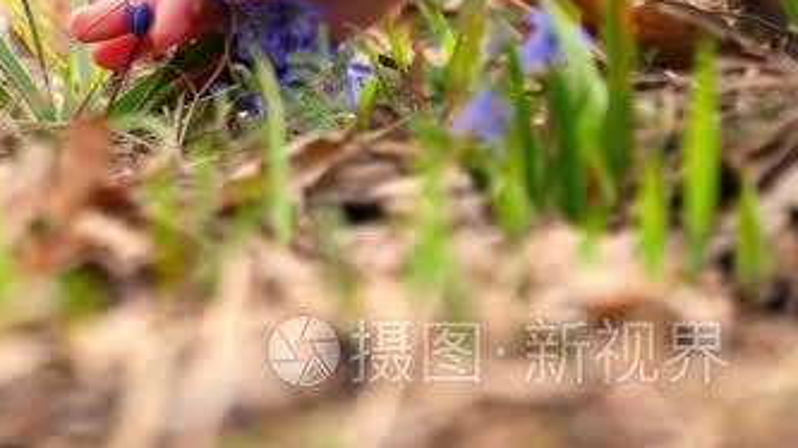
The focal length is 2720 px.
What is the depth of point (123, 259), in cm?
63.7
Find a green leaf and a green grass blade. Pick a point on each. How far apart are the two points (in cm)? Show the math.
Green leaf: at (619, 51), depth ≈ 66.8 cm
Green grass blade: at (700, 159), depth ≈ 62.5 cm
Offset in the image plane ≈ 2.7 cm
Depth offset = 66.8 - 62.5 = 4.3 cm
Total distance = √(offset in the image plane² + depth offset²) = √(2.7² + 4.3²) = 5.1 cm
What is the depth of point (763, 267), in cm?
63.0
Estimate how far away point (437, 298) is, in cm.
61.5
